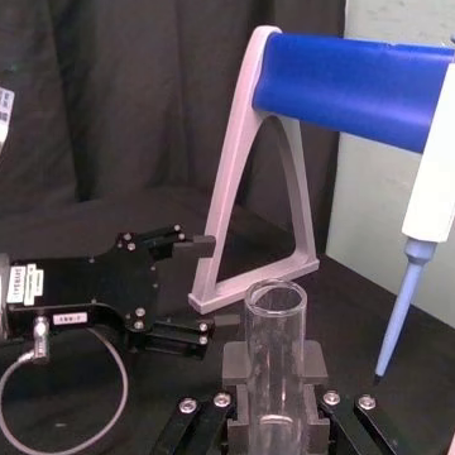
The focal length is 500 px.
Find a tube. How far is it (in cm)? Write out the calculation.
Pixel: (274, 302)
Endpoints: (249, 369), (302, 369)
Size in pixels = 302 − 249 = 53 px
Real size ≈ 1.5 cm
Depth = focal length × real size / size in pixels = 500 × 1.5 / 53 = 14.2 cm
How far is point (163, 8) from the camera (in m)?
0.729
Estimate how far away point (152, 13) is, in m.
0.725
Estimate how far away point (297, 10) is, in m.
0.820
